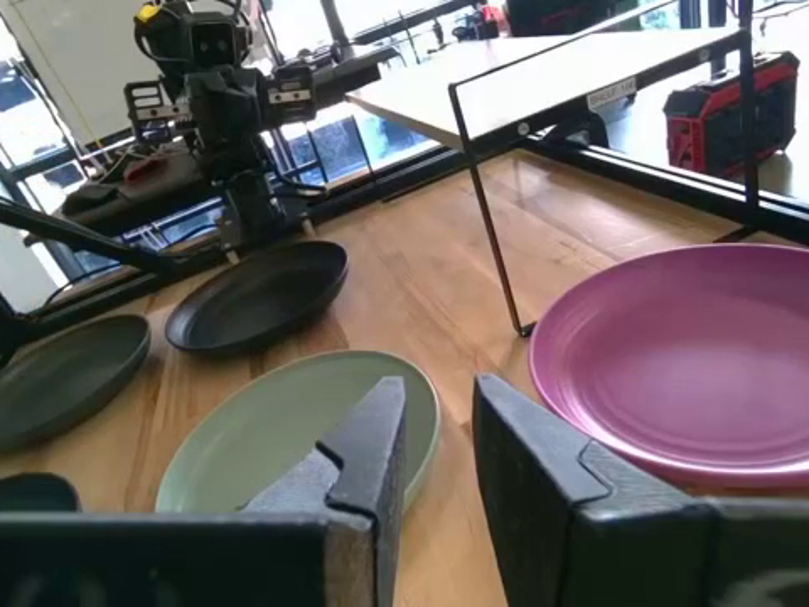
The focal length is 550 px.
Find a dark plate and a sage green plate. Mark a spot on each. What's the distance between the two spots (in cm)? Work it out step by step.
Dark plate: at (272, 294), depth ≈ 59.1 cm
Sage green plate: at (265, 427), depth ≈ 39.8 cm
Difference in the image plane ≈ 10.7 cm
Depth difference = 59.1 − 39.8 = 19.3 cm
Total distance = √(difference in the image plane² + depth difference²) = √(10.7² + 19.3²) = 22.1 cm
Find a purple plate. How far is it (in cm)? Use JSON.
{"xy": [722, 356], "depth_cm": 31.7}
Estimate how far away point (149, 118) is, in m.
0.505
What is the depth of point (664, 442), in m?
0.275
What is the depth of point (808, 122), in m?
2.513
